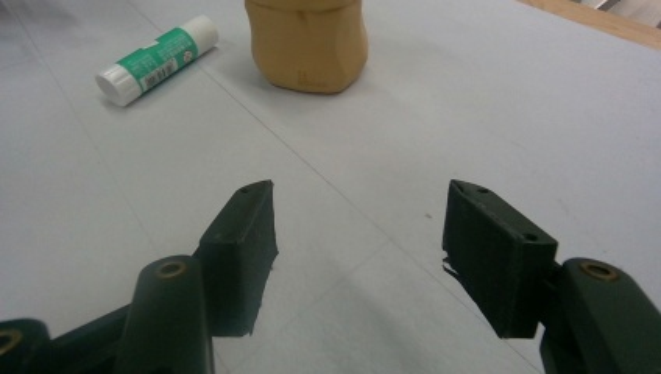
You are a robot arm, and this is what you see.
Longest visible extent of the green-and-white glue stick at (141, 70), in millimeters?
95 mm.
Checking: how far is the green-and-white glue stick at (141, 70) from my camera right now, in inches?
9.0 in.
